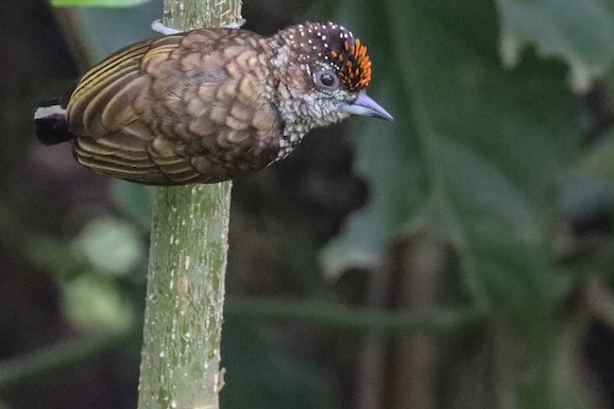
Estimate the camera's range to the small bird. Maybe 0.449 m.
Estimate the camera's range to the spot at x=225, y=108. Maybe 0.451 m.
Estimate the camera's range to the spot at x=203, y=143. Maybe 0.438 m.
